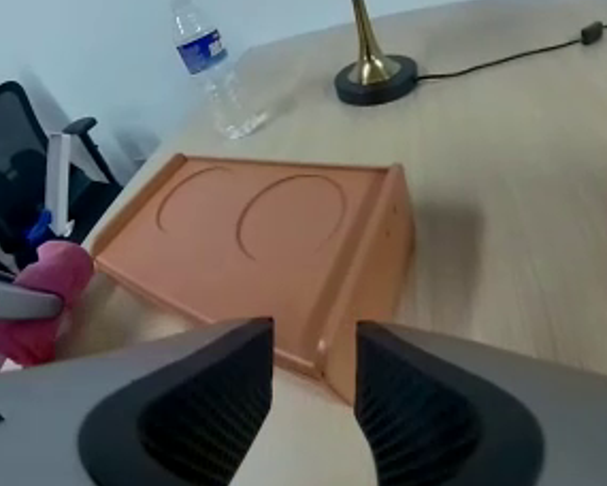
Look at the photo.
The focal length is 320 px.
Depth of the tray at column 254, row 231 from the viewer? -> Roughly 0.230 m.
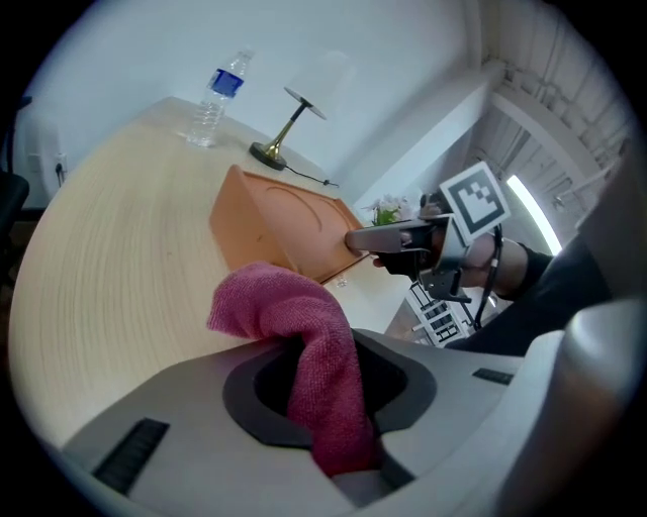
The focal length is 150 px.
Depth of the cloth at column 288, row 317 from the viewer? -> Roughly 0.076 m.
